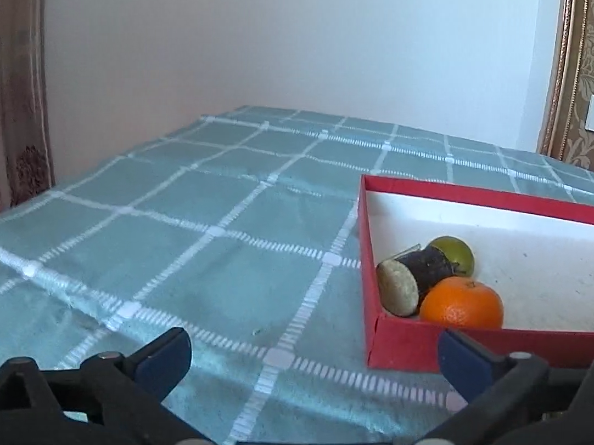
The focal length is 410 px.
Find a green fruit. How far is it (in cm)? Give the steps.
Pixel: (455, 253)
Endpoints: (438, 237), (474, 267)
Size in the image = sqrt((474 - 438)^2 + (267 - 237)^2) = 47 px
Actual size: about 2.9 cm
Distance = focal length * actual size / size in the image = 410 * 2.9 / 47 = 25.3 cm
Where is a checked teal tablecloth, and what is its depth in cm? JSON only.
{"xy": [172, 237], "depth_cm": 27.9}
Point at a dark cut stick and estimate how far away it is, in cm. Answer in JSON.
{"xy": [411, 277], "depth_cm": 20.9}
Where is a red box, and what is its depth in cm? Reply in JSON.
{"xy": [400, 343], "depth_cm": 17.7}
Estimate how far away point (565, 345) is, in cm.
16.9
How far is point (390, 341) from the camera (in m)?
0.18
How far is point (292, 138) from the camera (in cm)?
53.7
